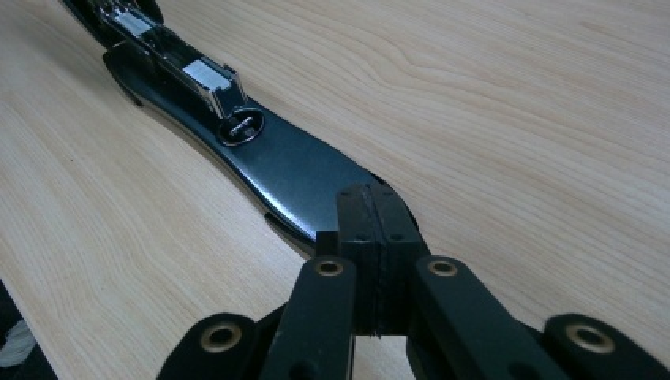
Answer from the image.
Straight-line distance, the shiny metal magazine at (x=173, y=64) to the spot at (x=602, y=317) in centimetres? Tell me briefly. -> Roughly 23.4 cm in a straight line.
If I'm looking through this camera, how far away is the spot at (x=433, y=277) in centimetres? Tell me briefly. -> 6.2 cm from the camera.
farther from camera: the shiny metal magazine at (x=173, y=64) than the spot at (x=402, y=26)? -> no
